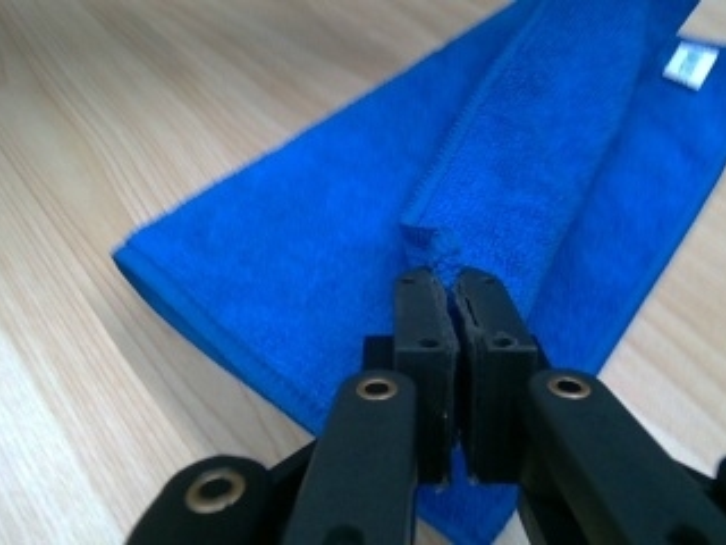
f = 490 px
### What's the range from the camera to the towel at x=377, y=214?
Along the camera's viewing axis, the towel at x=377, y=214 is 18.3 centimetres out.

### Can you tell how far the point at x=561, y=518 is from the camera?
The depth at the point at x=561, y=518 is 6.3 centimetres.

### At which pixel can you see a white label, and how far away, in centimetres?
x=690, y=62, 25.0 centimetres

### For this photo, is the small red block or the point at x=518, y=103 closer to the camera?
This photo doesn't show any small red block.

